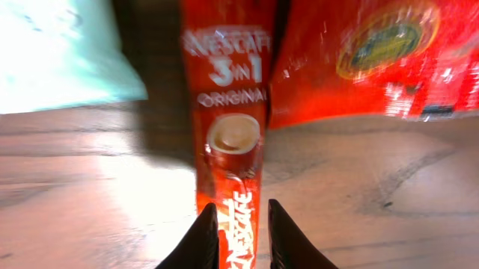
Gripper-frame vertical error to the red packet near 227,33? 6.8 centimetres up
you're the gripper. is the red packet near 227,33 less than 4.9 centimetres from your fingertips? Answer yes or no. no
